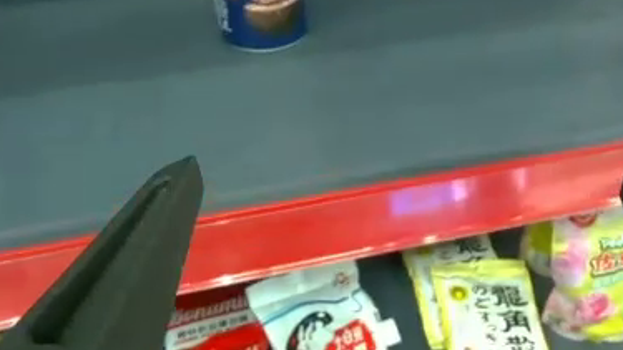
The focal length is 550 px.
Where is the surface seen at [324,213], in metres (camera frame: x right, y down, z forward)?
(0.008, 0.021, 0.294)

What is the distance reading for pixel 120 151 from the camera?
33.9 cm

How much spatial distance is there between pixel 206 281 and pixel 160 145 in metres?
0.09

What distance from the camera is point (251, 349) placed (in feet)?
2.09

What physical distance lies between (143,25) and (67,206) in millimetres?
212

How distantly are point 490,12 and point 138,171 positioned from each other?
0.30 metres

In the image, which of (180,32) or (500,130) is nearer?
(500,130)

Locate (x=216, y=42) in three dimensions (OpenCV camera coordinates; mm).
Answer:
(-70, -101, 434)

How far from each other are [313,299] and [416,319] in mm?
139

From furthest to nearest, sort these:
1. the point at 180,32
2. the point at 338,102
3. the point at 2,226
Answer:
the point at 180,32 > the point at 338,102 > the point at 2,226

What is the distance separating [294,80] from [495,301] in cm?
44.8

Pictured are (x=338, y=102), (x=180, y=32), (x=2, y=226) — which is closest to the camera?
(x=2, y=226)

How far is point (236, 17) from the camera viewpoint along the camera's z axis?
0.41m

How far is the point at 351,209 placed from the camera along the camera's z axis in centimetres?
29.6

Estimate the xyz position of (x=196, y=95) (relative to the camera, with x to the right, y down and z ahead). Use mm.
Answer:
(-75, -53, 380)

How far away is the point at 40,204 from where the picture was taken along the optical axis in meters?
0.31

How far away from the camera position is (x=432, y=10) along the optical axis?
0.45 metres

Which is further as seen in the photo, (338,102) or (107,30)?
(107,30)

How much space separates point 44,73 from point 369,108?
0.793 ft

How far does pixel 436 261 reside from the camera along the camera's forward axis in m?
0.73

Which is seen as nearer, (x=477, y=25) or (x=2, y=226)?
(x=2, y=226)

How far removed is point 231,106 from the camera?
36.5 cm

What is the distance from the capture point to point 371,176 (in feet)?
0.98
